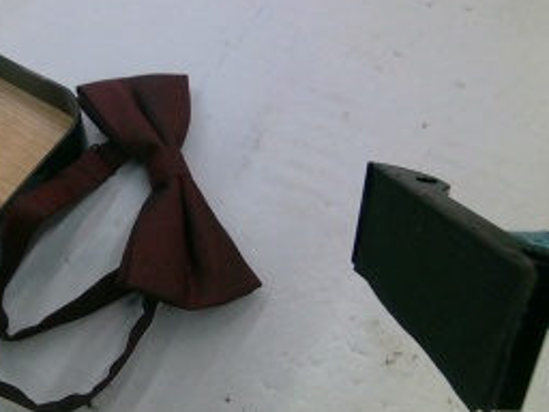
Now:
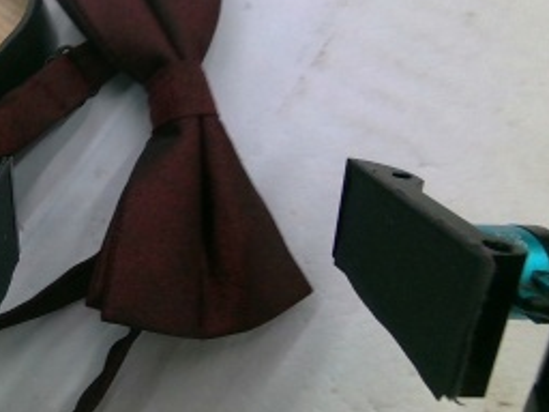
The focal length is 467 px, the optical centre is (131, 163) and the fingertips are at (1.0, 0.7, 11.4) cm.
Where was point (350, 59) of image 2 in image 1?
[275, 144]
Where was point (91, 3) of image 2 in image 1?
[110, 116]
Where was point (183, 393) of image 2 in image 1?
[182, 363]
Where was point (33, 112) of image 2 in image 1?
[75, 182]
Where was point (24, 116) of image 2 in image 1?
[70, 184]
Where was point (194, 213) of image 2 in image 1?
[179, 232]
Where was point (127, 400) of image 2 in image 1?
[144, 370]
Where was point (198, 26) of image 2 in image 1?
[177, 127]
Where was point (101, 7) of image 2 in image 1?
[117, 119]
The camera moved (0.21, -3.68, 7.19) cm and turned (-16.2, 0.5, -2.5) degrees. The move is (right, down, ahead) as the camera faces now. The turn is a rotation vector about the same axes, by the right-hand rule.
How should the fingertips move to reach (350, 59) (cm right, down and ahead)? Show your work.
Same point in image 1: (275, 144)
Lens distortion: small
Corrected for the turn = (275, 144) rotated by (16.2, -0.5, 2.5) degrees = (282, 14)
Parallax in x = 282 − 350 = -68 px
Pixels from centre = 282 − 131 = 151 px
Depth = (focal length × move right − pixels from centre × move ahead) / parallax = (467 × 0.21 − 151 × 7.19) / (-68) = (98.07 − 1085.69) / (-68) = -987.62 / (-68) = 14.5 cm
Right of the camera = (x − centre x) × depth / focal length = (350 − 131) × 14.5 / 467 = 6.8 cm
Down from the camera = (y − centre y) × depth / focal length = (59 − 163) × 14.5 / 467 = -3.2 cm
From the fingertips = (right, down, depth) − fingertips = (6.8, -3.2, 14.5) − (1.0, 0.7, 11.4) = (5.8, -3.9, 3.1) cm
Between the fingers? no
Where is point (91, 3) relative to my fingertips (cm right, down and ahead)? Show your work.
Same point in image 1: (110, 116)
Lens distortion: small
Corrected for the turn = (110, 116) rotated by (16.2, -0.5, 2.5) degrees = (109, -26)
Parallax in y = -26 − 3 = -29 px
Pixels from centre = -26 − 163 = -189 px
Depth = (focal length × move down − pixels from centre × move ahead) / parallax = (467 × (-3.68) − (-189) × 7.19) / (-29) = (-1718.56 − (-1358.91)) / (-29) = -359.65 / (-29) = 12.4 cm
Right of the camera = (x − centre x) × depth / focal length = (91 − 131) × 12.4 / 467 = -1.1 cm
Down from the camera = (y − centre y) × depth / focal length = (3 − 163) × 12.4 / 467 = -4.2 cm
From the fingertips = (right, down, depth) − fingertips = (-1.1, -4.2, 12.4) − (1.0, 0.7, 11.4) = (-2.1, -4.9, 1.0) cm
Between the fingers? no
